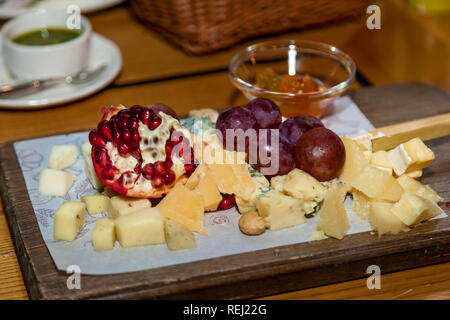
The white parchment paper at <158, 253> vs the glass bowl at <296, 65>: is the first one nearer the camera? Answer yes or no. Yes.
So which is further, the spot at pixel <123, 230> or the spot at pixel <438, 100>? The spot at pixel <438, 100>.
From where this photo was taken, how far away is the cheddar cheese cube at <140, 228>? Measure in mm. 507 millimeters.
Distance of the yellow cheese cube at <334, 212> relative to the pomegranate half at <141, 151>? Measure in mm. 119 millimeters.
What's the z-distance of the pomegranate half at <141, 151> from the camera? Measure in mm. 524 millimeters.
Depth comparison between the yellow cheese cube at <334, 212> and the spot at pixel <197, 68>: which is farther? The spot at pixel <197, 68>.
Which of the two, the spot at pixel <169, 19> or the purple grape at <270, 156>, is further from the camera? The spot at pixel <169, 19>.
